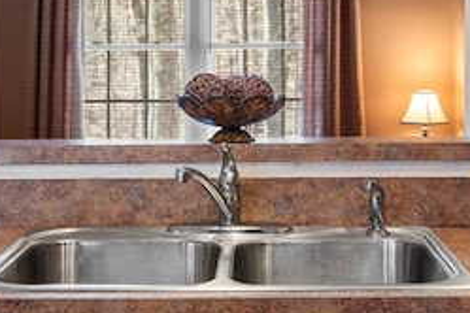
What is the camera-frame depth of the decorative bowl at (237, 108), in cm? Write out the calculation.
Edges: (177, 103), (285, 103)
Real span across the view ≈ 22.4 cm
Apparent span = 285 - 177 = 108 px
Focal length ≈ 950 px
Depth = focal length × real span / apparent span = 950 × 22.4 / 108 = 197.0 cm
